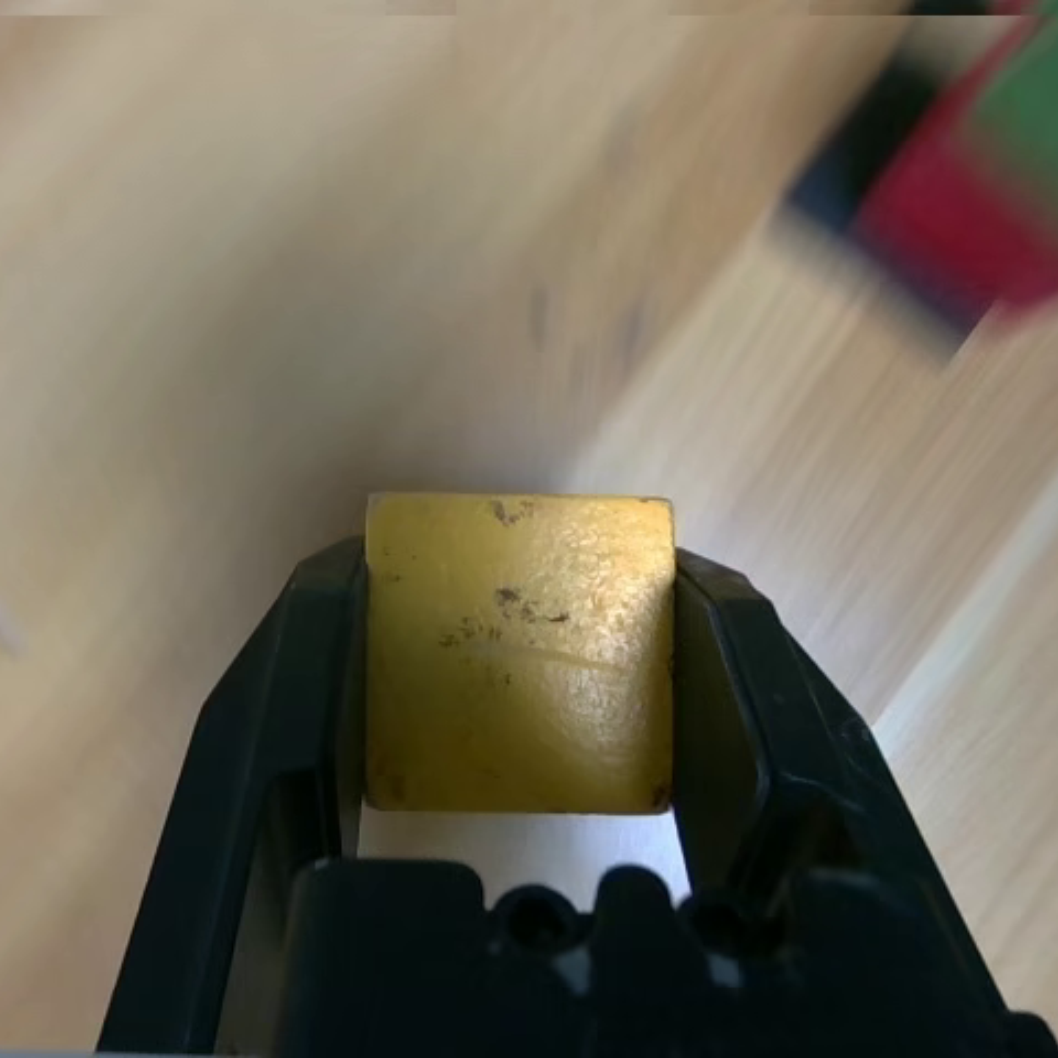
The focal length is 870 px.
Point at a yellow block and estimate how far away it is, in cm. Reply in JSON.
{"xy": [516, 655], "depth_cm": 10.6}
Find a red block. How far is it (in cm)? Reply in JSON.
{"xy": [955, 212], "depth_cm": 14.9}
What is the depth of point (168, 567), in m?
0.162
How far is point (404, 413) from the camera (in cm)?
16.4
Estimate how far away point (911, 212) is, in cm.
15.5
